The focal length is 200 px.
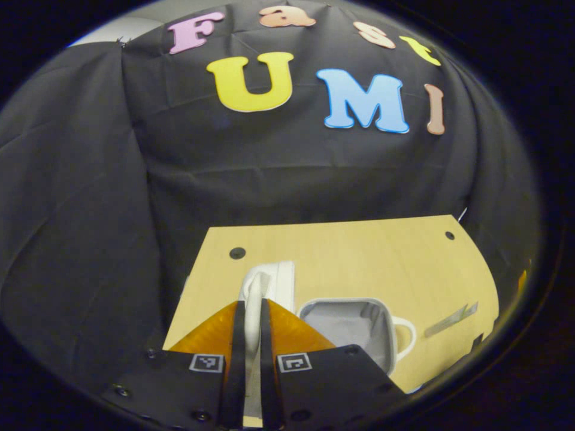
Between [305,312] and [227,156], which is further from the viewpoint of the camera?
[227,156]

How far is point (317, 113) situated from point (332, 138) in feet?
0.457

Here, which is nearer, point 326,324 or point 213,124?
point 326,324

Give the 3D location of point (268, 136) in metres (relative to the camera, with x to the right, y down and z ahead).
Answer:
(-0.071, -0.388, 0.759)

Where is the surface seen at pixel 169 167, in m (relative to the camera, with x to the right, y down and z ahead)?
(-0.589, -0.289, 0.812)

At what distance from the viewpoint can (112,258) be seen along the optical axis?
24.99 inches

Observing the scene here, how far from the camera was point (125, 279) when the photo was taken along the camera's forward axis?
70.2 centimetres

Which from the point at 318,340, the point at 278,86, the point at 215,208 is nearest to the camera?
the point at 318,340

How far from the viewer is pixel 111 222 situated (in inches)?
25.59

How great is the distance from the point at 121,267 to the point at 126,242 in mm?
161

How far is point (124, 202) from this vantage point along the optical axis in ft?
2.462

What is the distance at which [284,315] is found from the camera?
0.369 ft

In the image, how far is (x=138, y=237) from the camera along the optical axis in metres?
0.855

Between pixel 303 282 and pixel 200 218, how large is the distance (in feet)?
2.263

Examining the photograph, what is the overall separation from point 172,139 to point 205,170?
26.0cm

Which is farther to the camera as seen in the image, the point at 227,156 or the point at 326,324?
the point at 227,156

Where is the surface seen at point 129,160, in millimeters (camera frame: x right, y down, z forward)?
(-861, -367, 757)

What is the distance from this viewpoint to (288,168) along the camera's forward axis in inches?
32.83

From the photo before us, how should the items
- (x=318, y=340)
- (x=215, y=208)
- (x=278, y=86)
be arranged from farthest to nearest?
(x=215, y=208) > (x=278, y=86) > (x=318, y=340)

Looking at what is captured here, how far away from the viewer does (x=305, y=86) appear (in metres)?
0.629

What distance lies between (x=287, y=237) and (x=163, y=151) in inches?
30.52

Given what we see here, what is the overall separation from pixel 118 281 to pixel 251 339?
1.055 meters

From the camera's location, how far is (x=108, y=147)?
58.4cm
